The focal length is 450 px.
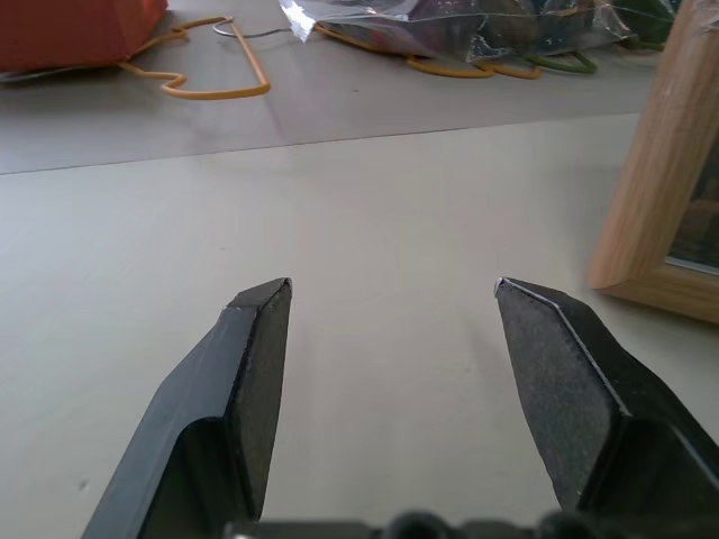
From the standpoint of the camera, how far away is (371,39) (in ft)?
1.04

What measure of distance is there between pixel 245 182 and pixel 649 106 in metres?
0.16

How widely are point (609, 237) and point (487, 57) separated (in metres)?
0.23

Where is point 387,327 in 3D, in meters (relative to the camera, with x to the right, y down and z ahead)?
(0.009, 0.018, 0.142)

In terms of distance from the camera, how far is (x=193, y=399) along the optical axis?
62 millimetres

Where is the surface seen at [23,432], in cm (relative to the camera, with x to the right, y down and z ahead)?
(-8.8, 4.2, 11.4)

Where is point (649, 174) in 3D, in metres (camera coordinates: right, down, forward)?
(0.090, -0.030, 0.135)

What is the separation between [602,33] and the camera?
334 mm

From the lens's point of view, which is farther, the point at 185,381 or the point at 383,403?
the point at 383,403

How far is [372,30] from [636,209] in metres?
0.24

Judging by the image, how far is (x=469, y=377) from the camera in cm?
12.7

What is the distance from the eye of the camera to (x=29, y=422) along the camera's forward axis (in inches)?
4.57

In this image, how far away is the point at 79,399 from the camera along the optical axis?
0.12 metres

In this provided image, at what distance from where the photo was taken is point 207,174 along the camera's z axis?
0.20 meters

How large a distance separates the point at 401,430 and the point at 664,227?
102 millimetres

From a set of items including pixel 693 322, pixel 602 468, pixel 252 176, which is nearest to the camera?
pixel 602 468

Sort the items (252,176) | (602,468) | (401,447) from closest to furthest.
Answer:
(602,468), (401,447), (252,176)

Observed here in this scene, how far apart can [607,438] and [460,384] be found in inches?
2.56

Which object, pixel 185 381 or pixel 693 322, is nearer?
pixel 185 381

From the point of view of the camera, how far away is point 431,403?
119mm

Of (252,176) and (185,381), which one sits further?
(252,176)

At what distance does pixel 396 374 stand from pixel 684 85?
0.12 meters

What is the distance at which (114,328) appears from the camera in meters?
0.14
